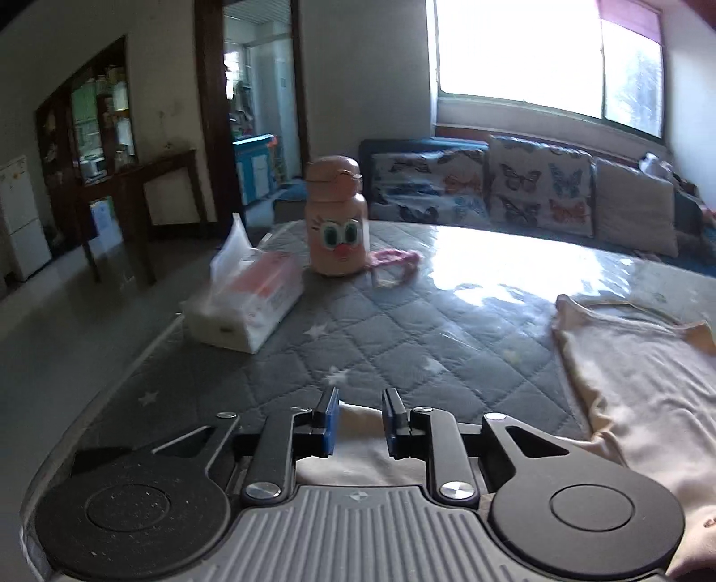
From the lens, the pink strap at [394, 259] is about 446 millimetres away.
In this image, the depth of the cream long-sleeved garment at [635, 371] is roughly 261 millimetres.
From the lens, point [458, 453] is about 76 millimetres away.
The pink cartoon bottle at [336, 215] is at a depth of 391 millimetres.
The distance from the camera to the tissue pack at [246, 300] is 301 millimetres.
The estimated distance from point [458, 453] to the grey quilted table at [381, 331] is 267 millimetres.
